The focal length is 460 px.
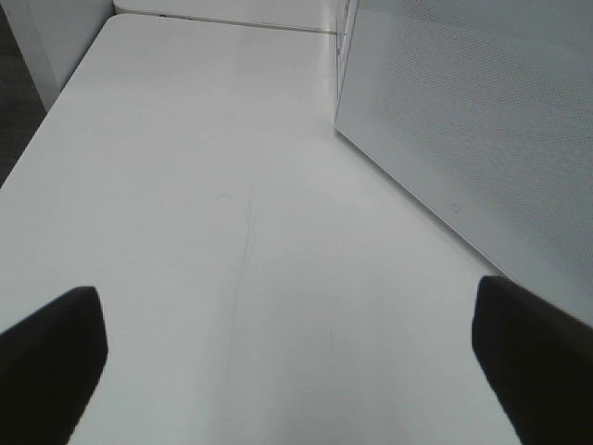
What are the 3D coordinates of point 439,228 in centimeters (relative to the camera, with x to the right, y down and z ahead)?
(14.6, 2.7, 46.3)

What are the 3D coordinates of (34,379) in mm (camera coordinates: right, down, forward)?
(-51, 35, 90)

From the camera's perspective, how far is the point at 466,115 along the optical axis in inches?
14.83

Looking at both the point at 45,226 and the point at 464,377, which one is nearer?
the point at 464,377

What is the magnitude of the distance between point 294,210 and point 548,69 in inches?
9.93

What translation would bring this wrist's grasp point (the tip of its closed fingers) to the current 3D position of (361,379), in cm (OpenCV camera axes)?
(5.2, 10.6, 23.7)

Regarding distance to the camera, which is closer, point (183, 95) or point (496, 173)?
point (496, 173)

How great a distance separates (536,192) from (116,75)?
0.509 meters

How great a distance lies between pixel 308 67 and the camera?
63.7 centimetres

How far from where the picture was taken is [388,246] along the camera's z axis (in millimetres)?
445

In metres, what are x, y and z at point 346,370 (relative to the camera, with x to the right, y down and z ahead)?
(0.040, 0.132, 0.362)

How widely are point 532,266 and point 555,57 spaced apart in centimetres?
17.1

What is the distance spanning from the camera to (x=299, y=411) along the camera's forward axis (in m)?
0.339

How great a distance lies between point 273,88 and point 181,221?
24.1 centimetres

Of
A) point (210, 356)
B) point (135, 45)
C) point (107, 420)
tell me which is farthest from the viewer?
point (135, 45)

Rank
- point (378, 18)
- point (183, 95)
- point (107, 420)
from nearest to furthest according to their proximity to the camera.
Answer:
point (107, 420)
point (378, 18)
point (183, 95)

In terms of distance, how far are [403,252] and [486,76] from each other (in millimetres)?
176

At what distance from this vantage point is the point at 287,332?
0.379 metres

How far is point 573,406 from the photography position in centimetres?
8.4

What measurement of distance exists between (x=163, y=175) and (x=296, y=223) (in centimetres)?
15.3

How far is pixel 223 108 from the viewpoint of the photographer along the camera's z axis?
568mm

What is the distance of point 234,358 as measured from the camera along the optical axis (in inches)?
14.26

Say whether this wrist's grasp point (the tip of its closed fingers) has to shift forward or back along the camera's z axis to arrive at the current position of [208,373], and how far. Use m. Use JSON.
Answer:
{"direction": "forward", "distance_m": 0.232}

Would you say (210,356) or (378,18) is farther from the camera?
(378,18)

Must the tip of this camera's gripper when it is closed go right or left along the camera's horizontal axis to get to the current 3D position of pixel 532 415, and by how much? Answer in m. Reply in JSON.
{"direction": "right", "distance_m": 0.051}

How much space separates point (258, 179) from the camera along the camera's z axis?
0.493 meters

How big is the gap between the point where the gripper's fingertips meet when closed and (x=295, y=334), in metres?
0.269
